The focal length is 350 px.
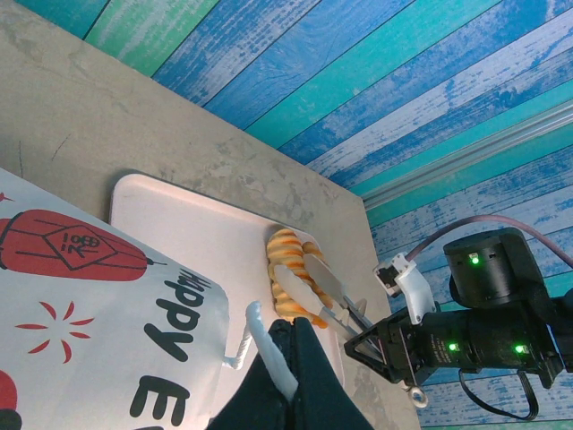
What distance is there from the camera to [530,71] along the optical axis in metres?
0.630

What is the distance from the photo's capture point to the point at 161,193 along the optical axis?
424 millimetres

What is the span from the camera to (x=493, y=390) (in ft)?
2.274

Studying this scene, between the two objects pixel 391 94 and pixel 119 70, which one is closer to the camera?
pixel 119 70

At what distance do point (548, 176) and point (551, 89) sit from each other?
0.575 feet

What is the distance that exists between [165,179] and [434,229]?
0.665 metres

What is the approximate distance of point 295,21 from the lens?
1.563ft

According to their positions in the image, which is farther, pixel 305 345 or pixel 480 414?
pixel 480 414

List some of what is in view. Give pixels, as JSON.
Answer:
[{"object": "paper bag", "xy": [98, 305]}]

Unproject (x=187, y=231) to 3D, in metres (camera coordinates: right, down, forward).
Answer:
(-0.125, 0.020, 0.434)

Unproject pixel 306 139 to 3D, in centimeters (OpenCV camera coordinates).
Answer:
(3.7, -15.4, 70.8)

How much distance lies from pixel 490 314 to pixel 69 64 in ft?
1.690

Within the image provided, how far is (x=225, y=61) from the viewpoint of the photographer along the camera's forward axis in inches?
20.21

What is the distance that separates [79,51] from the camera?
0.411m

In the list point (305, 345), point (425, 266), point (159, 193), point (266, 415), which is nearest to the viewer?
point (266, 415)

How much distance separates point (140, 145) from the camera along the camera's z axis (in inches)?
16.92

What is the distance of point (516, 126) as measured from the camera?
2.523 feet

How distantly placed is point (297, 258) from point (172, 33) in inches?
13.95
